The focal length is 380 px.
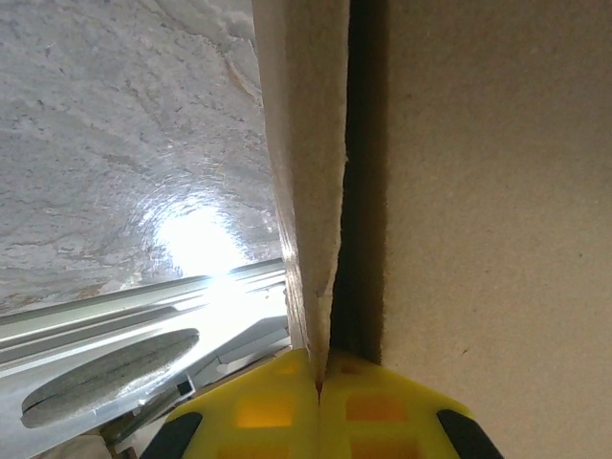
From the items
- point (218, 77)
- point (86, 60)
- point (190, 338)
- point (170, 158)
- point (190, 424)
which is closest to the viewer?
point (190, 424)

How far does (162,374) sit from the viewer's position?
389mm

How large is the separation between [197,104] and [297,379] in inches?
4.51

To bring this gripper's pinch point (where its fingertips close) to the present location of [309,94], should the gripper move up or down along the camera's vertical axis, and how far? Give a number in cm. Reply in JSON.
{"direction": "up", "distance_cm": 5.7}

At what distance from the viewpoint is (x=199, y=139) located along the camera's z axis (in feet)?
0.54

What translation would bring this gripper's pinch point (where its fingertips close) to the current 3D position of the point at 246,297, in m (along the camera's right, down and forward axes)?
(-0.079, 0.046, 0.359)

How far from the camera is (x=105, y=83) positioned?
0.12 meters

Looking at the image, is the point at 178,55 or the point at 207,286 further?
the point at 207,286

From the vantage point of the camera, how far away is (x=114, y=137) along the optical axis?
5.44 inches

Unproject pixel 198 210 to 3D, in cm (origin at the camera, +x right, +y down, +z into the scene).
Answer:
(-6.5, -1.1, 21.8)

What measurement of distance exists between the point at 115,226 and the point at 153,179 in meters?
0.04

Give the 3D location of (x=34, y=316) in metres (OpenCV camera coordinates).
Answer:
(-0.168, 0.053, 0.226)

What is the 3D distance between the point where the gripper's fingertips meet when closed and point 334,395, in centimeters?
2.6

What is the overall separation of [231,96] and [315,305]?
110 mm

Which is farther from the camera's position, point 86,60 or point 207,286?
point 207,286

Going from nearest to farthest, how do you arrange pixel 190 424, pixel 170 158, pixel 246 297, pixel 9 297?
pixel 190 424 < pixel 170 158 < pixel 9 297 < pixel 246 297

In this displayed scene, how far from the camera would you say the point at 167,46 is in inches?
4.64

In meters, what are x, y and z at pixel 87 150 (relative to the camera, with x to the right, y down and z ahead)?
(-0.082, -0.029, 0.137)

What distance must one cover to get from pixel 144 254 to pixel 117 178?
0.08 meters

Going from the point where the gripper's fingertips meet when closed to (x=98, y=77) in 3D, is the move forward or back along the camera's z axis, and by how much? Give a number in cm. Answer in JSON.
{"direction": "forward", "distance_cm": 2.2}

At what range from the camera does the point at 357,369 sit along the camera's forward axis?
7.8 cm

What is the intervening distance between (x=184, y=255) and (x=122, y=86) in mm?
156

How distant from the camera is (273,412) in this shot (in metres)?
0.07

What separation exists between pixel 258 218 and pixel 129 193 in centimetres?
11.2

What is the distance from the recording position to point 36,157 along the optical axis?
0.419ft

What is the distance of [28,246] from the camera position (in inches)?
6.52
